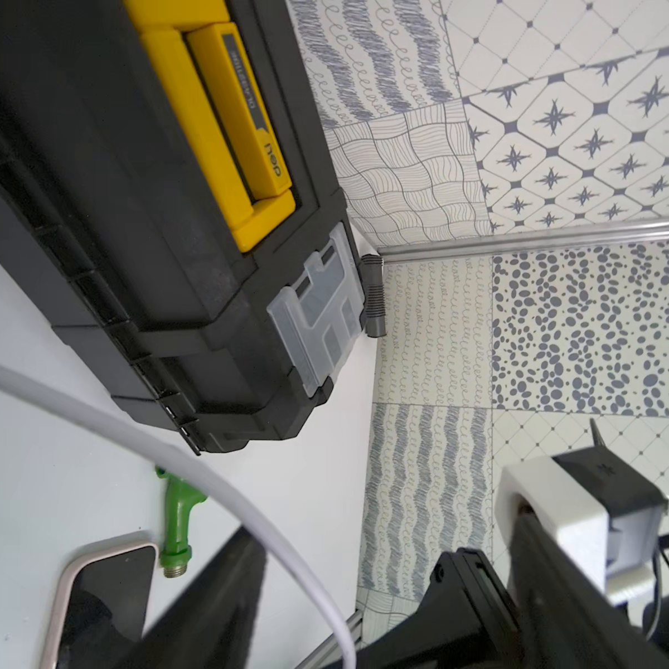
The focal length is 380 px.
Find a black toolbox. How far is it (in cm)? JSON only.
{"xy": [18, 98], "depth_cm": 16.8}
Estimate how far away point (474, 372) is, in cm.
79.4
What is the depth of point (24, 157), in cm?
18.1
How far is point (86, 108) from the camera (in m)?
0.163
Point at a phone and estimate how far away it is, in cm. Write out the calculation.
Position in the image: (103, 586)
Edge pixels: (54, 597), (145, 615)
Span in the image = √((145 − 54)² + (615 − 597)²) = 93 px
Real span ≈ 7.9 cm
Distance = focal length × real span / span in the image = 380 × 7.9 / 93 = 32.3 cm
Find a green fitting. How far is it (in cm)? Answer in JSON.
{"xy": [182, 495], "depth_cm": 36.0}
